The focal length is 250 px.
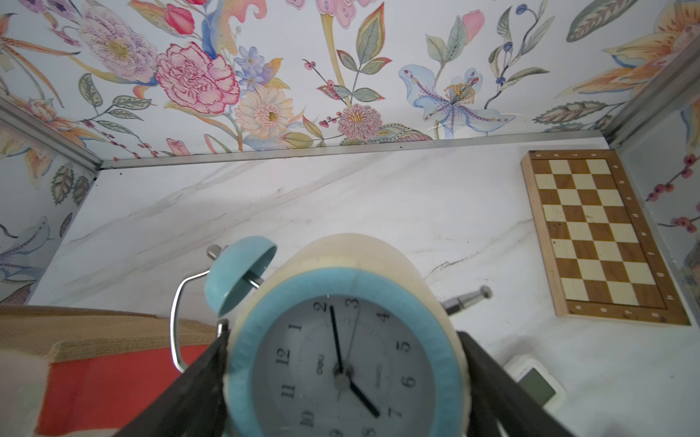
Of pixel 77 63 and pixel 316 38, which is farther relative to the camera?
pixel 77 63

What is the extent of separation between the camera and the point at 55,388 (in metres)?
0.173

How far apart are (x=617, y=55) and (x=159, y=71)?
28.76 inches

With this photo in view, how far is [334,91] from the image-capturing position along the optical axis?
44.6 cm

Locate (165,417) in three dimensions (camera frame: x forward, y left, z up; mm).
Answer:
(65, 47, -51)

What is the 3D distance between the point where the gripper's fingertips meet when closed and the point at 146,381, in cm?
25.6

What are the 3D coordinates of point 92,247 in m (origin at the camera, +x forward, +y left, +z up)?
(0.524, 0.534, -0.076)

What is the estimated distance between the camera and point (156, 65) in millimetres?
421

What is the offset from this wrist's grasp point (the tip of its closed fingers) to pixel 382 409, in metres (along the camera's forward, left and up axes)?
(-0.016, -0.013, -0.010)

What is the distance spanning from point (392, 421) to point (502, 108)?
1.717ft

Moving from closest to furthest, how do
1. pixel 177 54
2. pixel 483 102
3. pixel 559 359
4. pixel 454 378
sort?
pixel 454 378 → pixel 559 359 → pixel 177 54 → pixel 483 102

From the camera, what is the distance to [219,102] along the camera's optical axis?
47.9 cm

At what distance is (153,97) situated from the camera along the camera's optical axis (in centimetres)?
47.9

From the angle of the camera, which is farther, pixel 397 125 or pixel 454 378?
pixel 397 125

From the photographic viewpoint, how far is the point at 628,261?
32.3cm

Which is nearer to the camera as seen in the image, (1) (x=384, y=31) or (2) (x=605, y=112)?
(1) (x=384, y=31)

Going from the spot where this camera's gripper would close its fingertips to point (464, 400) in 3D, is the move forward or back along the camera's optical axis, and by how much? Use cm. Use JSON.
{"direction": "back", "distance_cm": 2.3}

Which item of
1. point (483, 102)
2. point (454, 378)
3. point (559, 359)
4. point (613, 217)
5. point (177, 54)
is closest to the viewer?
point (454, 378)

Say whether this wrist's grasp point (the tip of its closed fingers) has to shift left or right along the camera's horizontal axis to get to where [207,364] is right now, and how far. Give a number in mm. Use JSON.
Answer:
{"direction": "left", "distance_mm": 45}

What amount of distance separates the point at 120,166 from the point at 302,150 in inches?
19.38

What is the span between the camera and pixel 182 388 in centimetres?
7.2

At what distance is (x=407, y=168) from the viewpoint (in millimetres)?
473

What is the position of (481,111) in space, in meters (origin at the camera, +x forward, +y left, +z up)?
(0.462, -0.264, 0.173)

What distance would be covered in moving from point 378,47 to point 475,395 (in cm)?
41.6

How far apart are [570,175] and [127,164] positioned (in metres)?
0.955

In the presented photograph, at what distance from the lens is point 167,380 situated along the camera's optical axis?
0.839ft

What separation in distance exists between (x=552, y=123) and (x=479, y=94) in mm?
166
